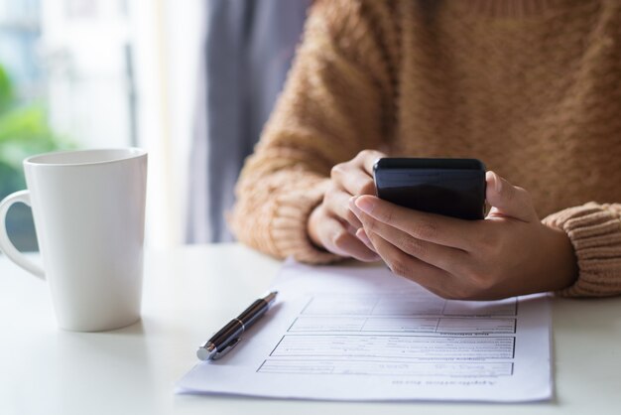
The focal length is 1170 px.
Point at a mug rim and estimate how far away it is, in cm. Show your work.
Pixel: (86, 152)
Endpoints: (24, 161), (146, 152)
Size in the image = √((146 − 24)² + (161 − 152)²) = 122 px
True size ≈ 8.3 cm
Depth = focal length × true size / size in the image = 1170 × 8.3 / 122 = 79.6 cm
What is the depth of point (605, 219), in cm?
81.2
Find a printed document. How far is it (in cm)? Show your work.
Pixel: (383, 345)
Endpoints: (198, 362), (550, 345)
Size in the image = √((550 − 198)² + (362 − 345)²) = 352 px
True size ≈ 21.2 cm
Depth = focal length × true size / size in the image = 1170 × 21.2 / 352 = 70.5 cm
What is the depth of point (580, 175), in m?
1.075
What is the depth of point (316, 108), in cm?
110.1
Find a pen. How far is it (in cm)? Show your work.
Pixel: (234, 330)
Endpoints: (201, 359), (277, 291)
Size in the image = √((277 − 201)² + (359 − 291)²) = 102 px
True size ≈ 6.3 cm
Depth = focal length × true size / size in the image = 1170 × 6.3 / 102 = 72.3 cm
